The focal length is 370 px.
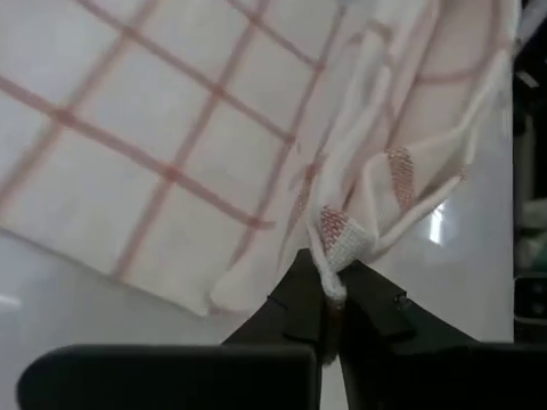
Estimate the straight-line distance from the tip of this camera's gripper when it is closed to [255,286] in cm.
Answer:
10.9

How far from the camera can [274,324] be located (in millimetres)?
64

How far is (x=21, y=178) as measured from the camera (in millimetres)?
176

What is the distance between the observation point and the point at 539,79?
60.9 centimetres

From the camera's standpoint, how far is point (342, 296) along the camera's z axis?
80mm

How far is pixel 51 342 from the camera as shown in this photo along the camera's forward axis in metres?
0.168

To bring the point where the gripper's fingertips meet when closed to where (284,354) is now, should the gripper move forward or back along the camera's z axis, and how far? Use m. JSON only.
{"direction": "back", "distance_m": 0.074}

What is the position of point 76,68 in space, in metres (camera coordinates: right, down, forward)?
(-0.103, -0.072, 0.198)

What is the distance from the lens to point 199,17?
0.237m

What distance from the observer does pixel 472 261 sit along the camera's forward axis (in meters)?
0.320

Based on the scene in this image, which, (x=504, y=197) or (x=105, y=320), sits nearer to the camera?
(x=105, y=320)

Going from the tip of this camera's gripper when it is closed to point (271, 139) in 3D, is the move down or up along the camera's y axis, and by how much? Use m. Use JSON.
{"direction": "up", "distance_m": 0.063}

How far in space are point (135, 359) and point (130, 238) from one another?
0.167 metres

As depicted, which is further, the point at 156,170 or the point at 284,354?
the point at 156,170

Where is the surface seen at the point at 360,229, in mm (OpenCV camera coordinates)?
(22, 6, 92)

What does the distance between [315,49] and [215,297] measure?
7.61 inches

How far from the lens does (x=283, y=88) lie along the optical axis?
25.5 cm

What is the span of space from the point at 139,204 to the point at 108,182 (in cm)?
1.9

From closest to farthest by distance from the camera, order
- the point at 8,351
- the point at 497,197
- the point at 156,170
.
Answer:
the point at 8,351
the point at 156,170
the point at 497,197

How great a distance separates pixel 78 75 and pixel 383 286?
7.61 inches

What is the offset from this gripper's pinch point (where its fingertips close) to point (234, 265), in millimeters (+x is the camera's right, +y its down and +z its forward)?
(-37, 15, 104)

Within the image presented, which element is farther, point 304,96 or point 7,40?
point 304,96

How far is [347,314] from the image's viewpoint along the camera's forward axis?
80mm

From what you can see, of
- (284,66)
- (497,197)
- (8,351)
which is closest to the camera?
(8,351)

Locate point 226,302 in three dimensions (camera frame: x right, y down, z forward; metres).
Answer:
(-0.026, 0.054, 0.204)

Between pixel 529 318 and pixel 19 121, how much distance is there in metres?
0.397
